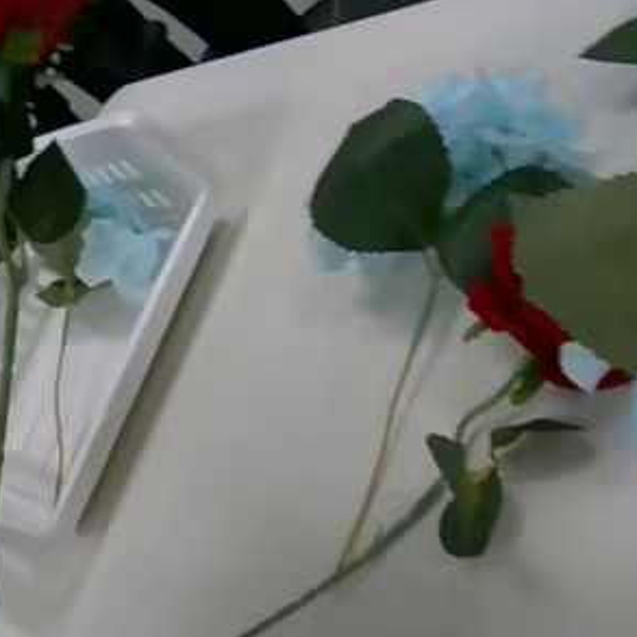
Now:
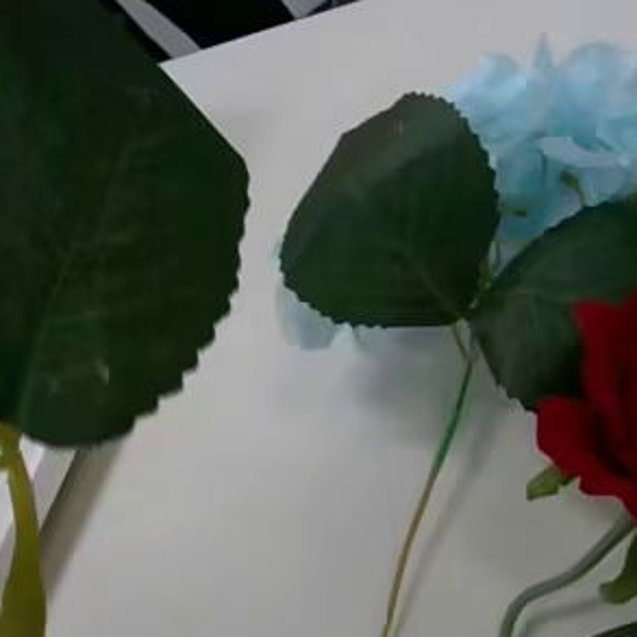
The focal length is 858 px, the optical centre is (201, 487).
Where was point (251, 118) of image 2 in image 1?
[277, 111]
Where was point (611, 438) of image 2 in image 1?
[510, 301]
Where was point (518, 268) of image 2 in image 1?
[464, 211]
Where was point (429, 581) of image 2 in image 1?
[410, 419]
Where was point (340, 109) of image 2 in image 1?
[346, 105]
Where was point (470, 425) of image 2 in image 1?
[437, 319]
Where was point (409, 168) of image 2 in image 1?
[395, 147]
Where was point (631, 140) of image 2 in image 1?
[535, 127]
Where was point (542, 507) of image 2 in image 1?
[481, 364]
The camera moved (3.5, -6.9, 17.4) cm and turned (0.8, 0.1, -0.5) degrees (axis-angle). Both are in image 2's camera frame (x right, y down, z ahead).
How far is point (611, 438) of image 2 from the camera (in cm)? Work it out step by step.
Same point in image 1: (510, 301)
Lens distortion: small
Corrected for the turn = (510, 301) rotated by (-0.8, -0.1, 0.5) degrees = (509, 316)
Shift in y = 316 - 438 = -122 px
Pixels from centre = 316 - 487 = -171 px
Depth = (focal length * move down - pixels from centre * move ahead) / shift = (858 * (-6.9) - (-171) * 17.4) / (-122) = (-5920.2 - (-2975.4)) / (-122) = -2944.8 / (-122) = 24.1 cm
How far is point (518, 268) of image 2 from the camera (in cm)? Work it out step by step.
Same point in image 1: (464, 211)
Lens distortion: small
Corrected for the turn = (464, 211) rotated by (-0.8, -0.1, 0.5) degrees = (464, 227)
Shift in x = 464 - 518 = -54 px
Pixels from centre = 464 - 201 = 263 px
Depth = (focal length * move right - pixels from centre * move ahead) / shift = (858 * 3.5 - 263 * 17.4) / (-54) = (3003 - 4576.2) / (-54) = -1573.2 / (-54) = 29.1 cm
